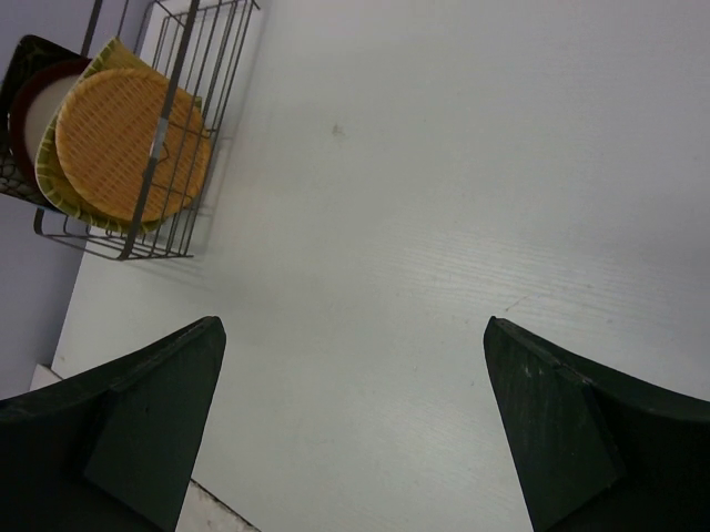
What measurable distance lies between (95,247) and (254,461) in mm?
484

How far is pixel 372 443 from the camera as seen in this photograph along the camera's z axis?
0.40 metres

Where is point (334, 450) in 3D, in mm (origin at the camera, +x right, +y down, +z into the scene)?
(-16, 180, 421)

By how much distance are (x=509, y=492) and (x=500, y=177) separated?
10.04 inches

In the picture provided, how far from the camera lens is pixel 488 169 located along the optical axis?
0.39 m

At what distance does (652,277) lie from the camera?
12.08 inches

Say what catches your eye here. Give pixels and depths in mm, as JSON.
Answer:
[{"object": "orange plate", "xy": [129, 145], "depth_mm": 513}]

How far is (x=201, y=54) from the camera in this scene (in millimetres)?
652

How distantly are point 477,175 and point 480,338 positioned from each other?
144mm

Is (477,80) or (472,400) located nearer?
(472,400)

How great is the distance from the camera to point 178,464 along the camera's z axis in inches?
4.39

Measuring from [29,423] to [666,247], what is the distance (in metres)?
0.36

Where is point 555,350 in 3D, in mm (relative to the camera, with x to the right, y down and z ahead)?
(50, 21, 106)

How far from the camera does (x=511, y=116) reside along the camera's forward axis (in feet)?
1.26

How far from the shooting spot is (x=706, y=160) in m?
0.30

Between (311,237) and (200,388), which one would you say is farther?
(311,237)

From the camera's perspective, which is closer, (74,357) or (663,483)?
(663,483)

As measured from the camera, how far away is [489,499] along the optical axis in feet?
1.11
